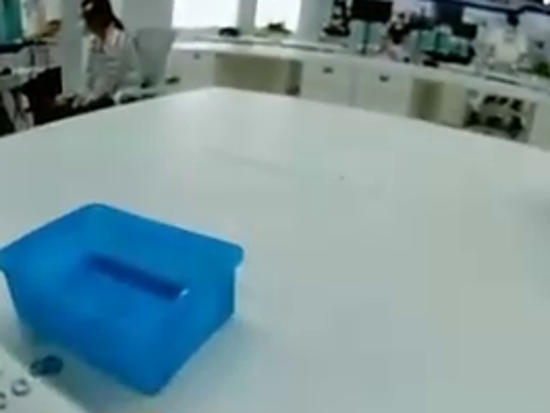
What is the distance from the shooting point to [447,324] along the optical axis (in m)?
0.321

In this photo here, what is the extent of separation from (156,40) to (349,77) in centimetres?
124.7

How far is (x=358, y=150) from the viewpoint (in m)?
0.780

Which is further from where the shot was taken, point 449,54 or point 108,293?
point 449,54

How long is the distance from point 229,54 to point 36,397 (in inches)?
126.58

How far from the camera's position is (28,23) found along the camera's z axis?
5.564ft

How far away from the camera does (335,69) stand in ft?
9.103

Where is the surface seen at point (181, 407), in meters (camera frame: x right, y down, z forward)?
(-0.061, 0.119, 0.242)

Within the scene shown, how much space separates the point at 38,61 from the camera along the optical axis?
6.957 feet

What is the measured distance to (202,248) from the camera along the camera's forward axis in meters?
0.326

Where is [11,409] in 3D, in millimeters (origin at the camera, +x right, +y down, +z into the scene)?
(-175, 123, 220)

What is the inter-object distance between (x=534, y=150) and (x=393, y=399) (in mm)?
925

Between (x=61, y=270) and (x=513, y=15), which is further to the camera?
(x=513, y=15)

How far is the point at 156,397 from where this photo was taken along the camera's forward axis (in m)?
0.248

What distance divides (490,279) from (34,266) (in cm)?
41.5

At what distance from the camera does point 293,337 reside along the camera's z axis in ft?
1.012

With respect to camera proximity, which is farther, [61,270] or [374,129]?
[374,129]

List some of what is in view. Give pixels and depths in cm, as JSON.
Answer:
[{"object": "container", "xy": [117, 291], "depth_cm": 34.3}]
